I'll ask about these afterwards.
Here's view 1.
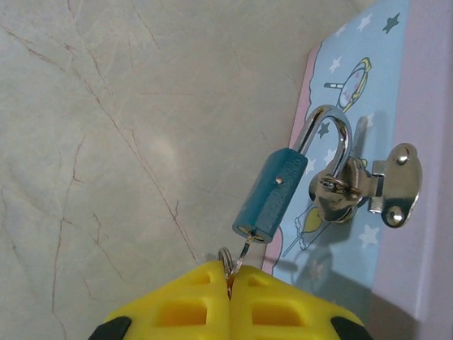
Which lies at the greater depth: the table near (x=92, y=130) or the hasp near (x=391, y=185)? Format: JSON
{"estimate": "table"}

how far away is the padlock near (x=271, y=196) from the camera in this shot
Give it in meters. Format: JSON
{"estimate_m": 0.088}

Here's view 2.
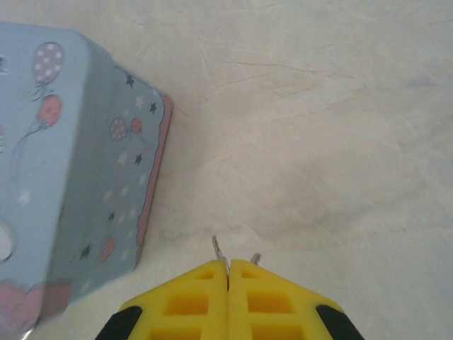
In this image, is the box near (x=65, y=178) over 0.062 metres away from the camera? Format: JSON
{"estimate": true}

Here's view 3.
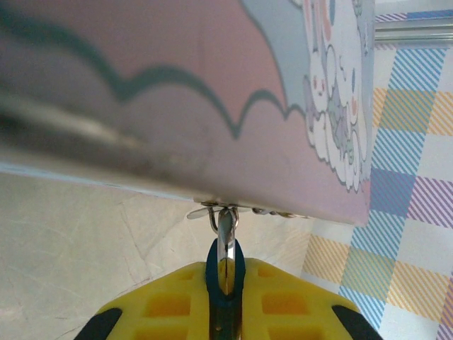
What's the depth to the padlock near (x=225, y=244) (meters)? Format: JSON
{"estimate_m": 0.078}

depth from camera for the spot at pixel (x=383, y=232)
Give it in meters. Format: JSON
{"estimate_m": 0.577}

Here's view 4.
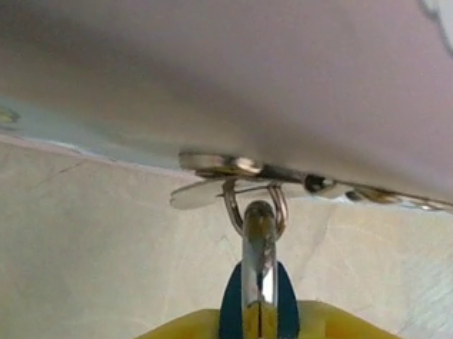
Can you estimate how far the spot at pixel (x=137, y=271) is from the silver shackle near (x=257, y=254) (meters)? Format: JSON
{"estimate_m": 0.049}

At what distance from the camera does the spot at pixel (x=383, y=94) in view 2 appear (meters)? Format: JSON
{"estimate_m": 0.148}

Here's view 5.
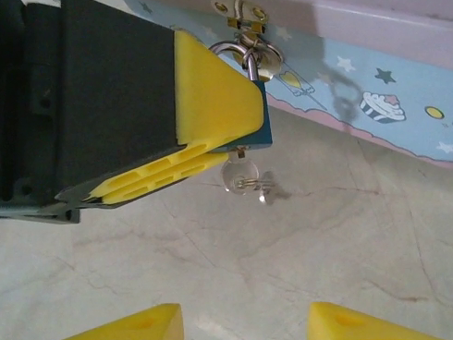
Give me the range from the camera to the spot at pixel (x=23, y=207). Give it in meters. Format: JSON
{"estimate_m": 0.103}

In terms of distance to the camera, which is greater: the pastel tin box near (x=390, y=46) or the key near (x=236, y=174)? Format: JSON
{"estimate": "key"}

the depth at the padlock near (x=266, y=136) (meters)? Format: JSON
{"estimate_m": 0.132}

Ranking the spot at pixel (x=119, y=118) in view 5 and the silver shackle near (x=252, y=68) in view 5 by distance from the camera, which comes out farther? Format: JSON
{"estimate": "silver shackle near (x=252, y=68) in view 5"}

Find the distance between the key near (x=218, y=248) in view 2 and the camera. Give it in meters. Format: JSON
{"estimate_m": 0.168}

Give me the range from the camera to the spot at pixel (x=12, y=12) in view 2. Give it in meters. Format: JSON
{"estimate_m": 0.216}

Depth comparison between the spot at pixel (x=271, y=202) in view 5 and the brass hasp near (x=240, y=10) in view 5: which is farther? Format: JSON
{"estimate": "spot at pixel (x=271, y=202) in view 5"}

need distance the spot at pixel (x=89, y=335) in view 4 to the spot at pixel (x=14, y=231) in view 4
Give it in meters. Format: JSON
{"estimate_m": 0.028}

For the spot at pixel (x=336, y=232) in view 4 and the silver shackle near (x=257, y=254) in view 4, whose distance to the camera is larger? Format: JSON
{"estimate": "spot at pixel (x=336, y=232) in view 4"}

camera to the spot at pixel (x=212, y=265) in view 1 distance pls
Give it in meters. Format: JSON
{"estimate_m": 0.091}

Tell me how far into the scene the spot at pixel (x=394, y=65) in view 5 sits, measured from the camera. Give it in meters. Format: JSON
{"estimate_m": 0.110}

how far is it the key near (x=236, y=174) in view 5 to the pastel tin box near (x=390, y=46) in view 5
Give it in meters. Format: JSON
{"estimate_m": 0.069}

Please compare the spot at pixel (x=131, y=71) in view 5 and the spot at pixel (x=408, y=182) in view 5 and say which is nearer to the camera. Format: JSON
{"estimate": "spot at pixel (x=131, y=71) in view 5"}

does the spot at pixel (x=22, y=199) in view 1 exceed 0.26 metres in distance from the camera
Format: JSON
{"estimate": false}

